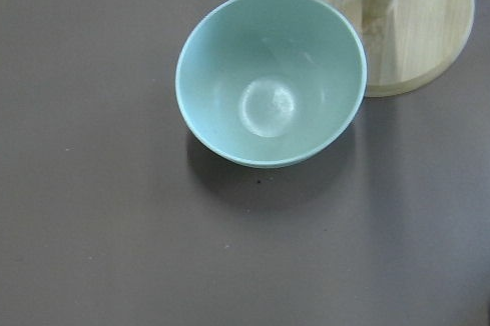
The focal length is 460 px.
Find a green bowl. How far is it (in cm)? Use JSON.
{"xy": [272, 72], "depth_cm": 37.6}
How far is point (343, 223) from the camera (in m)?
0.36
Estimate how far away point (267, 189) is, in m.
0.37
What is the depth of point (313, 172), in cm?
36.8
